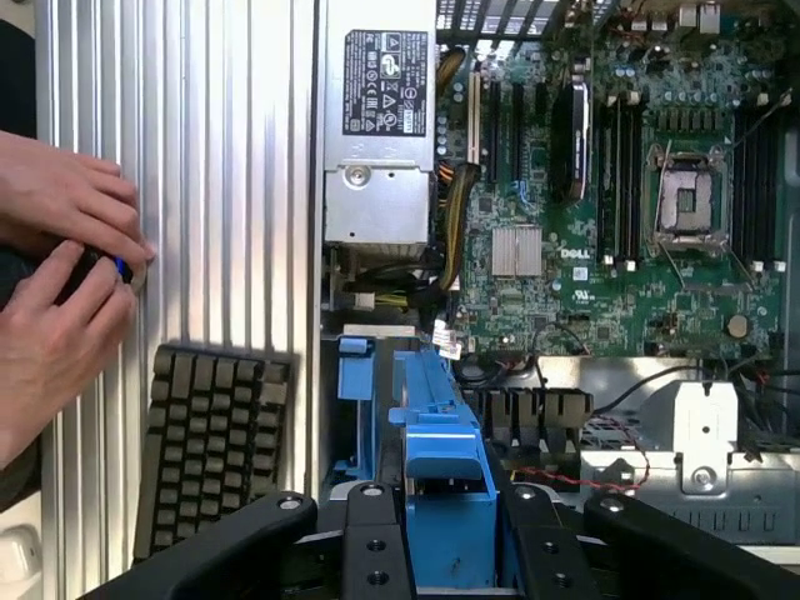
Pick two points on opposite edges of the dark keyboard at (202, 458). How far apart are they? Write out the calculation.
True size ≈ 12.1 cm
Opposite edges: (144, 452), (278, 468)
Apparent size = √((278 − 144)² + (468 − 452)²) = 135 px
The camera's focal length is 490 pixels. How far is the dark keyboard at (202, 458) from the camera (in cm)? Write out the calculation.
Distance = focal length × true size ÷ apparent size = 490 × 12.1 ÷ 135 = 43.9 cm
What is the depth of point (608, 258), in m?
0.427
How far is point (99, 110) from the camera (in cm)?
47.0
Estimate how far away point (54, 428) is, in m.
0.472
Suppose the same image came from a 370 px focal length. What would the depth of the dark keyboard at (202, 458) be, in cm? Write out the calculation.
Distance = focal length × true size ÷ apparent size = 370 × 12.1 ÷ 135 = 33.2 cm
